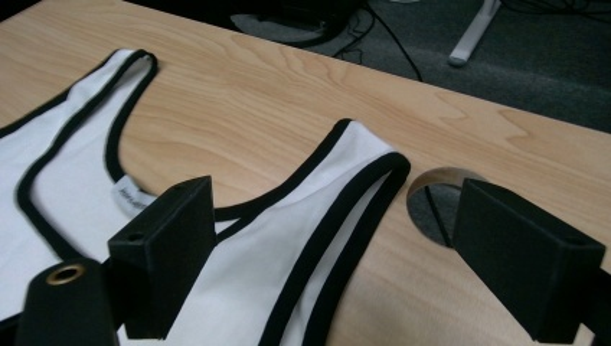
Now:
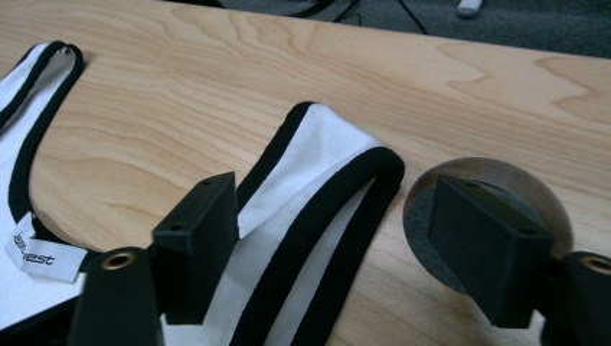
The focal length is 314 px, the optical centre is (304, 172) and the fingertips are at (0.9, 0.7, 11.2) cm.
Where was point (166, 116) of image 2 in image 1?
[231, 117]
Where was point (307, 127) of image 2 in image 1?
[348, 135]
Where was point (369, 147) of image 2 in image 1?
[389, 151]
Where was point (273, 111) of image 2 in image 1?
[316, 123]
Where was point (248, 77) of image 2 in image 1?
[296, 96]
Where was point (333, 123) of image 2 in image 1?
[365, 134]
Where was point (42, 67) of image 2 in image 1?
[126, 68]
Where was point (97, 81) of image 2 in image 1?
[170, 84]
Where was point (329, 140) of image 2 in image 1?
[362, 145]
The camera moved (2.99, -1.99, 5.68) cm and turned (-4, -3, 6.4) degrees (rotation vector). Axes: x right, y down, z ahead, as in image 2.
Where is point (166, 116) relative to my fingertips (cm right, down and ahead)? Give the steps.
Match in image 1: (231, 117)
Lens distortion: small
Corrected for the turn = (231, 117) rotated by (4, 3, -6.4) degrees = (240, 103)
Shift in x = 240 - 166 = 74 px
Pixels from centre = 240 - 304 = -64 px
Depth = (focal length * move right - pixels from centre * move ahead) / shift = (314 * 2.99 - (-64) * 5.68) / 74 = (938.86 - (-363.52)) / 74 = 1302.38 / 74 = 17.6 cm
Right of the camera = (x - centre x) * depth / focal length = (166 - 304) * 17.6 / 314 = -7.7 cm
Down from the camera = (y - centre y) * depth / focal length = (116 - 172) * 17.6 / 314 = -3.1 cm
Offset = (right, down, depth) - fingertips = (-7.7, -3.1, 17.6) - (0.9, 0.7, 11.2) = (-8.6, -3.8, 6.4) cm
Is that point where the fingertips would close? no
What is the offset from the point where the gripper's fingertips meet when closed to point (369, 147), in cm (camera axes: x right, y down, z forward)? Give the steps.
Match in image 1: (389, 151)
Lens distortion: small
Corrected for the turn = (389, 151) rotated by (4, 3, -6.4) degrees = (403, 118)
Shift in x = 403 - 369 = 34 px
Pixels from centre = 403 - 304 = 99 px
Depth = (focal length * move right - pixels from centre * move ahead) / shift = (314 * 2.99 - 99 * 5.68) / 34 = (938.86 - 562.32) / 34 = 376.54 / 34 = 11.1 cm
Right of the camera = (x - centre x) * depth / focal length = (369 - 304) * 11.1 / 314 = 2.3 cm
Down from the camera = (y - centre y) * depth / focal length = (147 - 172) * 11.1 / 314 = -0.9 cm
Offset = (right, down, depth) - fingertips = (2.3, -0.9, 11.1) - (0.9, 0.7, 11.2) = (1.4, -1.6, -0.1) cm
Is that point where the fingertips would close? maybe
